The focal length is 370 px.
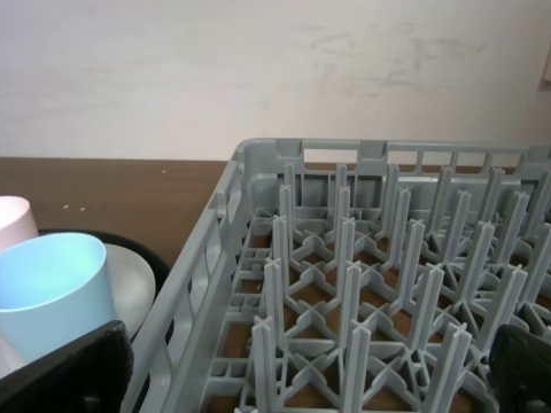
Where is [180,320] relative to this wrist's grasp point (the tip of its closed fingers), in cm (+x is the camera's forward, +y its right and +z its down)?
(13.5, -6.4, 3.4)

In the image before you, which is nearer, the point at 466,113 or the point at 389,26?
the point at 389,26

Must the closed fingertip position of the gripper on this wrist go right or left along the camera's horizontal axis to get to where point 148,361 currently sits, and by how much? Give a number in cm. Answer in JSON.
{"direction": "left", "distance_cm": 6.8}

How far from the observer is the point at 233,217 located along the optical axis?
0.351 m

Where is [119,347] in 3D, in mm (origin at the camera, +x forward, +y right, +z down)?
(93, -37, 34)

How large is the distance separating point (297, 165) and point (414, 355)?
0.802 feet

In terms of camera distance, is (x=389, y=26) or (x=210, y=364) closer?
(x=210, y=364)

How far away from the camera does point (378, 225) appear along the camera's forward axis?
425 mm

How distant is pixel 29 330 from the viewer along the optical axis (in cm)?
23.4

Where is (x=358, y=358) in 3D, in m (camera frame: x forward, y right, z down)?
(0.205, 0.047, 0.085)

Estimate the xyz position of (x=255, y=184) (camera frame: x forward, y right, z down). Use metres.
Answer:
(0.445, -0.023, -0.027)

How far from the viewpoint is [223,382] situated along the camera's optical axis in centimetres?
25.7

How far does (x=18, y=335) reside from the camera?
236 millimetres

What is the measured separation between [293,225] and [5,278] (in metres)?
0.252

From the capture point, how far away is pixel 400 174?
42.7 cm

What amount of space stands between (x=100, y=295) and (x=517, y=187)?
0.434 meters

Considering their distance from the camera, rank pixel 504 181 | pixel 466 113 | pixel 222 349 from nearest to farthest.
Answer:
pixel 222 349
pixel 504 181
pixel 466 113

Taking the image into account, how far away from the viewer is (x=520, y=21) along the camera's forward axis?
1.608 ft

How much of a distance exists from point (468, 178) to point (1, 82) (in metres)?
0.705

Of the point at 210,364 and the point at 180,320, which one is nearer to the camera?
the point at 180,320

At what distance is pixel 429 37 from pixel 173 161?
1.466 ft

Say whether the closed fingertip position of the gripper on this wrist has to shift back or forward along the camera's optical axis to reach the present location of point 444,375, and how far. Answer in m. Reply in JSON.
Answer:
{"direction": "forward", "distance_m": 0.106}

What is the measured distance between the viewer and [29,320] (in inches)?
9.00

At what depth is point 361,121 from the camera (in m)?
0.586

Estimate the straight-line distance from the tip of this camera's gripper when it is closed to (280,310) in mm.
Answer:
184

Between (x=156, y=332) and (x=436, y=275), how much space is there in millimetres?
172

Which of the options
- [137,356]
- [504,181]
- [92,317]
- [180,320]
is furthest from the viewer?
[504,181]
